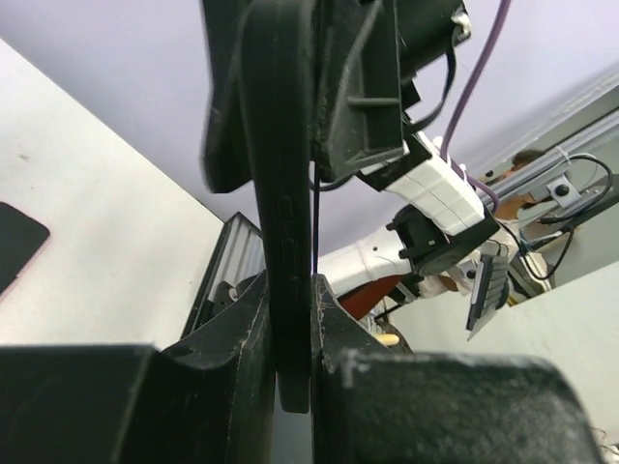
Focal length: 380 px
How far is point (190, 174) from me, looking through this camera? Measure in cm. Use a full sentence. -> The picture puts point (190, 174) at a depth of 80 centimeters.
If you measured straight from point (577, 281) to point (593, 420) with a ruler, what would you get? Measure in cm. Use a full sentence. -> The distance of point (577, 281) from point (593, 420) is about 81 centimeters.
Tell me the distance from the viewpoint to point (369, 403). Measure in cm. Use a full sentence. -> In camera coordinates, point (369, 403) has a depth of 3 centimeters.
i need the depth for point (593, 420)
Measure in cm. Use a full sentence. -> The camera depth at point (593, 420) is 183 centimeters.
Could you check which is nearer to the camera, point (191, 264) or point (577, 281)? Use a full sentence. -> Between point (577, 281) and point (191, 264), the nearer to the camera turns out to be point (191, 264).
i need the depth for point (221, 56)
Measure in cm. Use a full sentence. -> Point (221, 56) lies at roughly 14 centimeters from the camera.
